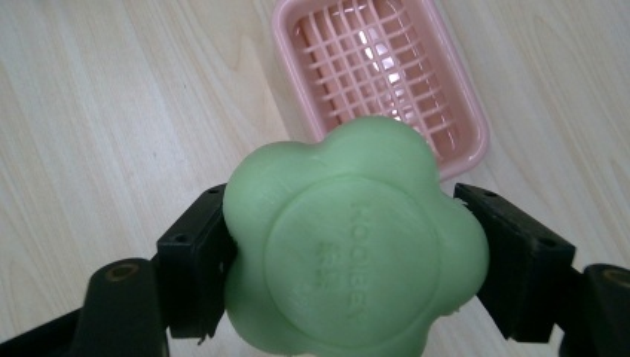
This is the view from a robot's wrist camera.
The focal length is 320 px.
The soap dish at (387, 76) has a depth from the camera of 183 millimetres.
As for the spot at (291, 133) and the spot at (422, 320), the farther away is the spot at (291, 133).
The range from the camera to the spot at (118, 198) is 195 millimetres.
The estimated depth of the spot at (66, 149) from the camera is 197 millimetres.
Relative to the camera, the spot at (121, 113) sits at a depth of 199 millimetres.
